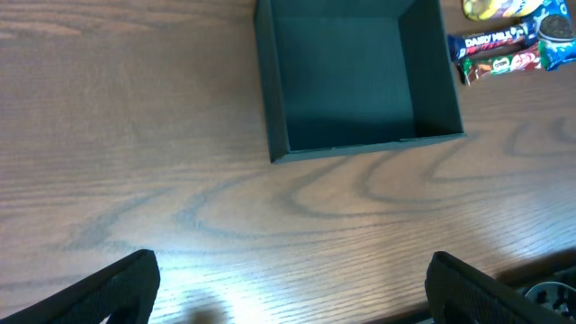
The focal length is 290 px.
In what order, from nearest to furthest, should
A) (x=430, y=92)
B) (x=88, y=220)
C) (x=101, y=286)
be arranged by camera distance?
1. (x=101, y=286)
2. (x=88, y=220)
3. (x=430, y=92)

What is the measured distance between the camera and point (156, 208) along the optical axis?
0.311 metres

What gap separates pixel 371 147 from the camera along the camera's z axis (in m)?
0.290

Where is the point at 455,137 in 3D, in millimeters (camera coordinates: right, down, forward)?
(179, -28, 313)

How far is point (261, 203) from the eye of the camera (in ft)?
1.097

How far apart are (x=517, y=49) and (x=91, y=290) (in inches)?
21.87

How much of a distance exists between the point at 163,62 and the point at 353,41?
23.4cm

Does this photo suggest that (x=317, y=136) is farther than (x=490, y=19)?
No

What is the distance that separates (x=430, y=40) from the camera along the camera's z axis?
13.44 inches

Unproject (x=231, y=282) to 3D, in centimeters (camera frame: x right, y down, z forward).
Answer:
(-6.4, 13.1, 32.0)

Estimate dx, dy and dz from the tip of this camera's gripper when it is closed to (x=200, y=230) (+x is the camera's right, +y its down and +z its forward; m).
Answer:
(-0.097, 0.040, 0.223)

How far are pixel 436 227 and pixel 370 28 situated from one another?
0.900ft

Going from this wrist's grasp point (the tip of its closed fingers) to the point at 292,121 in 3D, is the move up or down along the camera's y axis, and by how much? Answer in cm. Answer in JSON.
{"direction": "up", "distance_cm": 8.3}

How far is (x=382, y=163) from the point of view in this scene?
1.213 feet

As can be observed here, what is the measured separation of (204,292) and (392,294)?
223 mm

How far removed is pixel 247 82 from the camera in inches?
13.57

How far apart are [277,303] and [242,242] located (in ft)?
0.262

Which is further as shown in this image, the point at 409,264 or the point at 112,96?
the point at 409,264

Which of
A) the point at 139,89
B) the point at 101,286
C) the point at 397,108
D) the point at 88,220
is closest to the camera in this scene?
the point at 101,286

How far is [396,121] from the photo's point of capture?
1.243ft

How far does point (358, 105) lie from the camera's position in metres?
0.370

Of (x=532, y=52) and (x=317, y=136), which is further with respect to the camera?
(x=532, y=52)

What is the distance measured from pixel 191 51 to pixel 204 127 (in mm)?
90

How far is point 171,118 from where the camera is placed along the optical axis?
323mm

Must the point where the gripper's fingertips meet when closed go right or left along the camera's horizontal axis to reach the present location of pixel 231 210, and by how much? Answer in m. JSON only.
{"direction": "left", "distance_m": 0.064}

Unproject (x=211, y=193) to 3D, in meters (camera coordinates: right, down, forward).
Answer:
(-0.087, 0.033, 0.324)

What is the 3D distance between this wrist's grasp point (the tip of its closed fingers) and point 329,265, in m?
0.268
